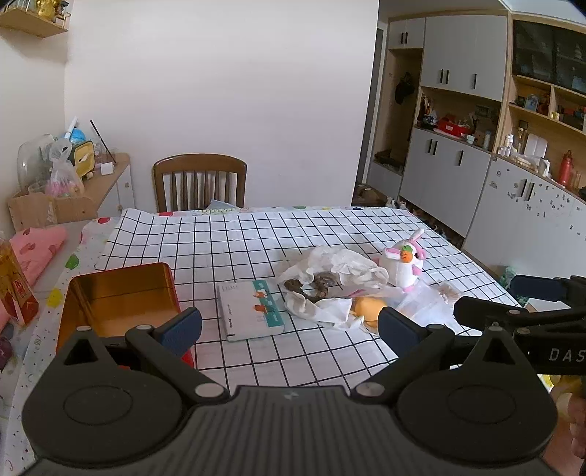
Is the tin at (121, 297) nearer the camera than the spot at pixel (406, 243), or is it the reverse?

tin at (121, 297)

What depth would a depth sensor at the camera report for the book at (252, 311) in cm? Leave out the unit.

40.2

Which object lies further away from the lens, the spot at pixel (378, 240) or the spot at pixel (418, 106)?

spot at pixel (418, 106)

